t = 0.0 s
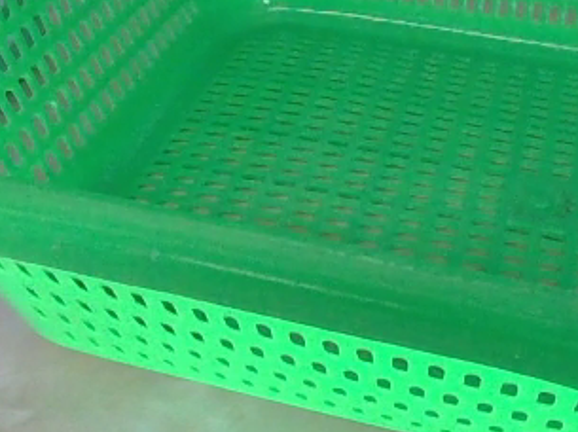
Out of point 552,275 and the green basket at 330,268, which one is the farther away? point 552,275
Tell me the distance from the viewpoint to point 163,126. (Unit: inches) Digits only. 11.4
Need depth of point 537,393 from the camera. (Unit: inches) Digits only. 5.6
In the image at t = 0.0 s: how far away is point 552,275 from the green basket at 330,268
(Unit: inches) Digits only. 5.3
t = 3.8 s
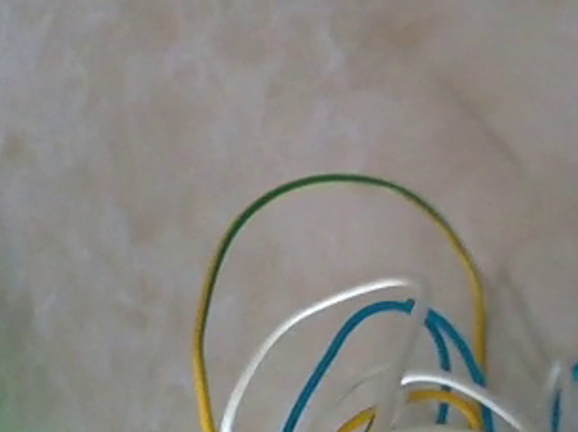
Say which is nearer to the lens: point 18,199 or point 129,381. point 129,381
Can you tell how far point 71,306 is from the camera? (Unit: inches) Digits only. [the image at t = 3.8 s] 9.4
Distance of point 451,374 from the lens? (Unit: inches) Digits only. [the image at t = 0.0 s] 5.8
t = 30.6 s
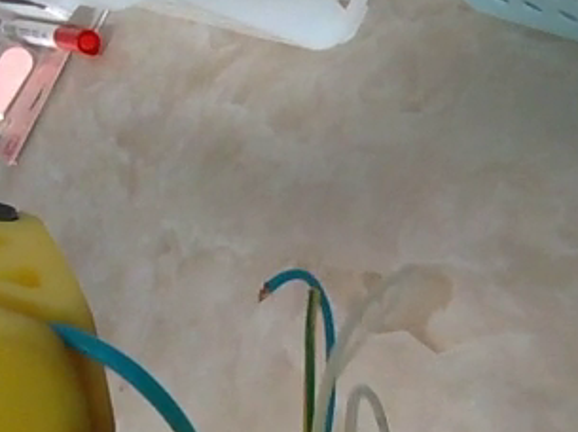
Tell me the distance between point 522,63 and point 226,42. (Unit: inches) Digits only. 7.2
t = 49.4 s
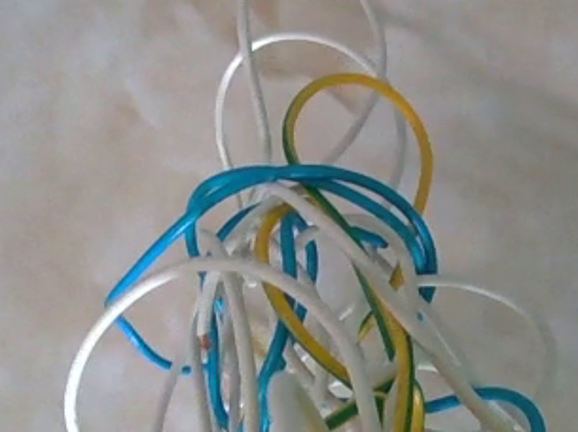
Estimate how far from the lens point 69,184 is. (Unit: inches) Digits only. 8.1
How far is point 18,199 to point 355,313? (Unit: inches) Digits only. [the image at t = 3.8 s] 6.0
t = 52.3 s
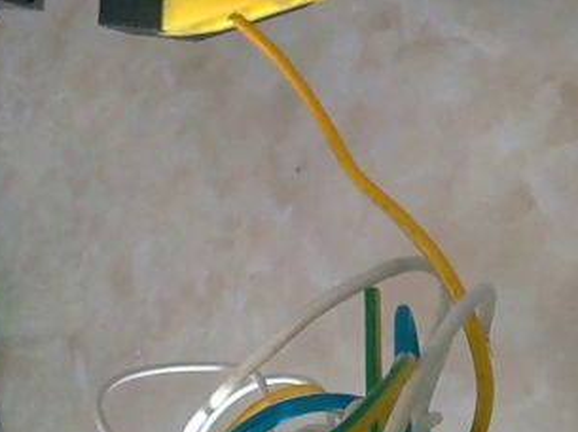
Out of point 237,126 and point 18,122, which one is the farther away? point 18,122
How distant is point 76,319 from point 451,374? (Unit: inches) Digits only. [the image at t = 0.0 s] 3.9
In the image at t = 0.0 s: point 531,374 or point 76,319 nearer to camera point 531,374
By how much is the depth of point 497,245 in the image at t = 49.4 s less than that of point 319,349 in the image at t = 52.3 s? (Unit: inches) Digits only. 4.6
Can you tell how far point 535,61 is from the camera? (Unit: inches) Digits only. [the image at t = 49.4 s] 5.7
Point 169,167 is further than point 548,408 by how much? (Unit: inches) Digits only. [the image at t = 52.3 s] 6.4
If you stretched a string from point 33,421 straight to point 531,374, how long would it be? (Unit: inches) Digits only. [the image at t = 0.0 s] 5.8
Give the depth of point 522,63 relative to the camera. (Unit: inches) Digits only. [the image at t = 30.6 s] 10.0
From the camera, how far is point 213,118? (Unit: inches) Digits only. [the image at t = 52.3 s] 13.8
